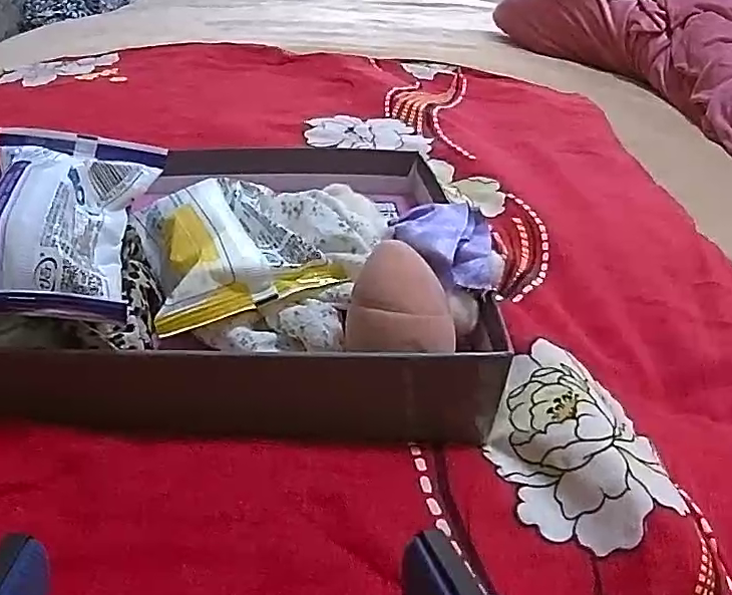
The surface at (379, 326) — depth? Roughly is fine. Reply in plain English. The depth is 212 millimetres.
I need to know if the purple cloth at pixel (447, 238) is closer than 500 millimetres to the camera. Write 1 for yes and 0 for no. 1
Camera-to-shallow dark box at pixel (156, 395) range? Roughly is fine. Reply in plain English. The depth is 207 millimetres.
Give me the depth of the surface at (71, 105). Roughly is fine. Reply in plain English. Somewhere near 544 millimetres.
